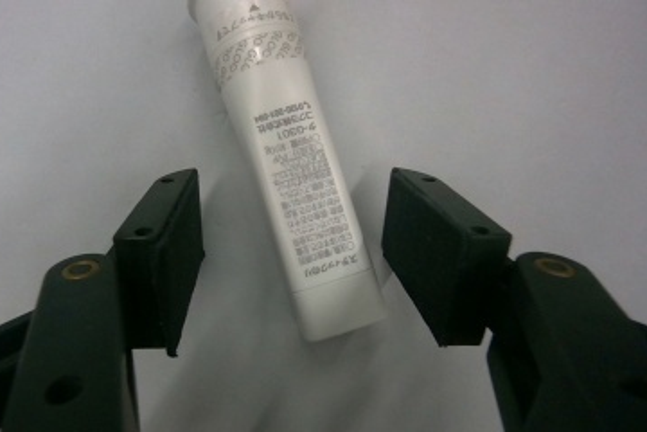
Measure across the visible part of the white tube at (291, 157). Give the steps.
Real size: about 1.8 cm
Edge pixels: (256, 170), (331, 144)
Apparent size = sqrt((331 - 256)^2 + (170 - 144)^2) = 79 px
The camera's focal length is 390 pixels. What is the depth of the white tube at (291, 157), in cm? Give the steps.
Distance from the camera = focal length * real size / apparent size = 390 * 1.8 / 79 = 8.9 cm
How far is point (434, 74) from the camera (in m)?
0.114
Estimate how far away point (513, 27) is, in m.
0.117
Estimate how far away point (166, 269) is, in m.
0.069
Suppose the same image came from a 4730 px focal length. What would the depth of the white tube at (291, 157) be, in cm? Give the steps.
Distance from the camera = focal length * real size / apparent size = 4730 * 1.8 / 79 = 107.8 cm
